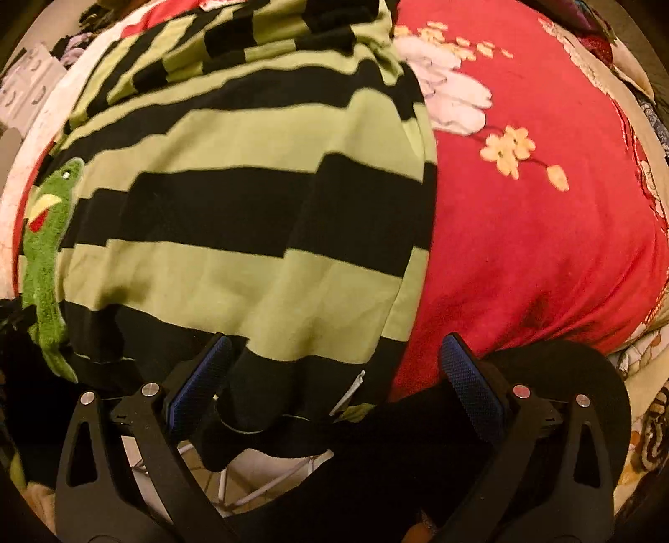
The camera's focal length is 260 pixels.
Is the camera more than 2.3in away from the point at (201,300)? Reply YES or NO.
Answer: YES
Depth reading at the red blanket at pixel (543,250) in inches?
Answer: Its depth is about 3.9in.
Is the gap between the camera and the point at (458,349) smaller than 7in? Reply YES or NO.
Answer: YES
Tell me by how much the point at (177,132) is farther from the camera than the point at (374,188). (Unit: inches)
Answer: The point at (177,132) is 0.8in farther back.
What is the direct line distance between the point at (173,332) and the red blanket at pixel (543,250) in inches?
Answer: Estimated: 7.6in.
What's the distance from my viewpoint to the point at (173,332) in inches?
Answer: About 4.3in.
please estimate depth for the point at (176,383)
(Unit: inches)
Answer: It's roughly 2.7in from the lens.
Checking: how far is the point at (523,265) from my camera right now in inches?
Answer: Maybe 4.0in.
